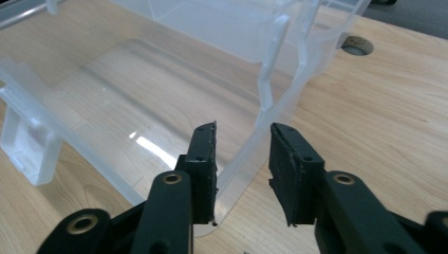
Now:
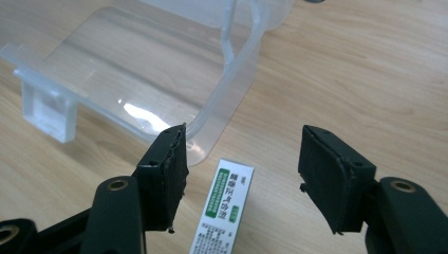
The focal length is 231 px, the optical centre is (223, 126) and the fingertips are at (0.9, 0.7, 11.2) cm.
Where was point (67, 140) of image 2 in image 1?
[40, 182]
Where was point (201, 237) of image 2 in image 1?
out of view
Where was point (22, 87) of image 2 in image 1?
[7, 110]
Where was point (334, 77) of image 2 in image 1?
[387, 141]
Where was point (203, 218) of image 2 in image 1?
out of view
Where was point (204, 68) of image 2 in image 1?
[228, 112]
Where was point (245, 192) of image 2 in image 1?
out of view
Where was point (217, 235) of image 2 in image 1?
out of view
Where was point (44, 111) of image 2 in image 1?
[29, 142]
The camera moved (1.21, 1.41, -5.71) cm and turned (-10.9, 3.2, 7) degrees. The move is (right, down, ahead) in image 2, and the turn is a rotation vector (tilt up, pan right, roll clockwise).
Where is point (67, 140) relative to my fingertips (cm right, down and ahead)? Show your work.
In image 1: (40, 182)
Lens distortion: small
With the camera's turn undone = (40, 182) rotated by (10.9, -3.2, -7) degrees = (31, 161)
Shift in x = 31 - 67 = -36 px
Pixels from centre = 31 - 223 = -192 px
Depth = (focal length · move right - pixels from centre · move ahead) / shift = (231 · 1.21 - (-192) · (-5.71)) / (-36) = (279.51 - 1096.32) / (-36) = -816.81 / (-36) = 22.7 cm
Right of the camera ≈ -15.5 cm
Down from the camera ≈ 1.3 cm
From the fingertips = (right, down, depth) - fingertips = (-15.5, 1.3, 22.7) - (0.9, 0.7, 11.2) = (-16.4, 0.6, 11.5) cm
Is that point where the fingertips would close? no
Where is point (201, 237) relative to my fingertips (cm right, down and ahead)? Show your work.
In image 1: out of view, so can't triangulate
Depth ≈ 15.7 cm
Right of the camera = (x - centre x) · depth / focal length = (201 - 223) · 15.7 / 231 = -1.5 cm
Down from the camera = (y - centre y) · depth / focal length = (237 - 126) · 15.7 / 231 = 7.5 cm
From the fingertips = (right, down, depth) - fingertips = (-1.5, 7.5, 15.7) - (0.9, 0.7, 11.2) = (-2.4, 6.8, 4.5) cm
Is that point where the fingertips would close? no
